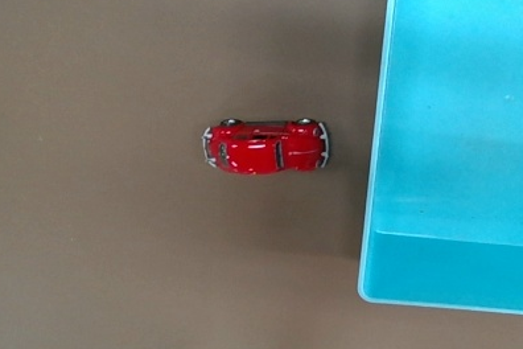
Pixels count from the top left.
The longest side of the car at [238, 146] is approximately 11.5 centimeters.
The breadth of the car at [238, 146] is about 4.8 centimeters.
